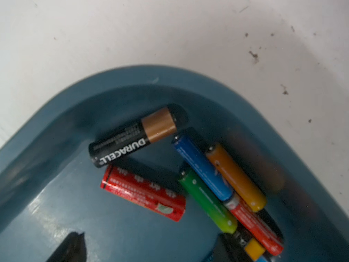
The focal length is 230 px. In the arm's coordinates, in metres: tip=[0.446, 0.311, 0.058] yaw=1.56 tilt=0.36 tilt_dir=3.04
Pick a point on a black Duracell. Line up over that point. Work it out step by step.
Black Duracell: at (135, 136)
Where the gripper would land: (143, 203)
Error right in the image ≈ -0.004 m
Error up in the image ≈ 0.036 m
Image right, in the arm's axes = (cos(yaw), sin(yaw)) = (cos(1.56), sin(1.56)) = (0.011, 1.000)
Image up, in the arm's axes = (-sin(yaw), cos(yaw)) = (-1.000, 0.011)
Move = error right · image right + error up · image up = -0.004 · (0.011, 1.000) + 0.036 · (-1.000, 0.011) = (-0.036, -0.004) m
Goal = tip + move = (0.446, 0.311) + (-0.036, -0.004) = (0.410, 0.307) m
Distance to move = √((-0.036)² + (-0.004)²) = 0.036 m
Already lined up (within 0.02 m)? 0.036 ≥ 0.02, so no
